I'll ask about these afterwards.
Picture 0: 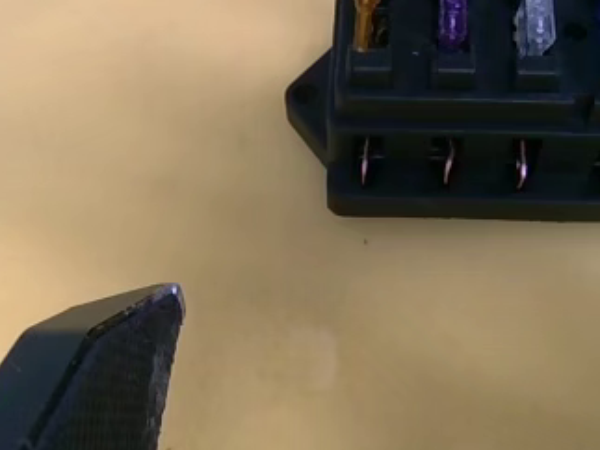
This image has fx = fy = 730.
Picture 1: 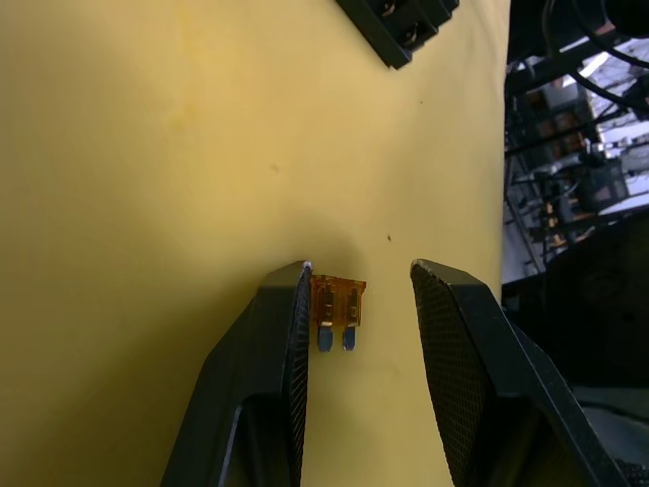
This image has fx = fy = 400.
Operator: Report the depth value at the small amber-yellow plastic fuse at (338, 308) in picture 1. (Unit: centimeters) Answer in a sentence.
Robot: The distance from the camera to the small amber-yellow plastic fuse at (338, 308) in picture 1 comes out to 10.0 centimeters.
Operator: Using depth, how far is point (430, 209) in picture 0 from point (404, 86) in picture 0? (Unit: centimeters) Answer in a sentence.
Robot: The direct distance between point (430, 209) in picture 0 and point (404, 86) in picture 0 works out to 2.6 centimeters.
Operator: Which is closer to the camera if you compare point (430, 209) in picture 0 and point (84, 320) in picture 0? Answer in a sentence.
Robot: Of point (430, 209) in picture 0 and point (84, 320) in picture 0, the lower depth value goes to point (84, 320) in picture 0.
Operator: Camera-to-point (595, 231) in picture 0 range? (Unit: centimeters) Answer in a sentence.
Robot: Relative to the camera, point (595, 231) in picture 0 sits at a depth of 15.3 centimeters.
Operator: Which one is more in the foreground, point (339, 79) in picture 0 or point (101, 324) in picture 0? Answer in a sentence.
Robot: Looking at point (339, 79) in picture 0 and point (101, 324) in picture 0, what sits nearer the lens is point (101, 324) in picture 0.
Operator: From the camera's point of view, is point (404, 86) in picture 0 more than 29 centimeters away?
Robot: No
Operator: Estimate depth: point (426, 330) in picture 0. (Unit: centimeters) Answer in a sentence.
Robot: The camera is separated from point (426, 330) in picture 0 by 14.4 centimeters.
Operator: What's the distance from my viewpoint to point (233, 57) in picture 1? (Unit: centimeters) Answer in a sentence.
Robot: Measured from the camera, point (233, 57) in picture 1 is 10.0 centimeters away.
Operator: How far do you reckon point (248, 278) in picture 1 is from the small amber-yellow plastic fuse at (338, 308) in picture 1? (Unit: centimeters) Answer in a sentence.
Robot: Measured in 3D, the distance from point (248, 278) in picture 1 to the small amber-yellow plastic fuse at (338, 308) in picture 1 is 2.6 centimeters.
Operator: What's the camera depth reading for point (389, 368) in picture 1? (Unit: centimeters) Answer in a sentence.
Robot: The range from the camera to point (389, 368) in picture 1 is 11.2 centimeters.
